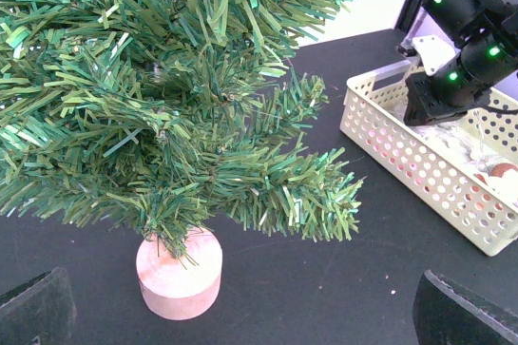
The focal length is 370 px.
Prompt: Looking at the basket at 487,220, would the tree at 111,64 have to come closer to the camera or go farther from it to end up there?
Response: farther

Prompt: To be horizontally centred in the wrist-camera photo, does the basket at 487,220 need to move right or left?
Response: left

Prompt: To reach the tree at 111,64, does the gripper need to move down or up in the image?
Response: up

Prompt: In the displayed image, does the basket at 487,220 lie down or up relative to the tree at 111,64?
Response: down

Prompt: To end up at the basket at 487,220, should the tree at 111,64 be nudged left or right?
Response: right

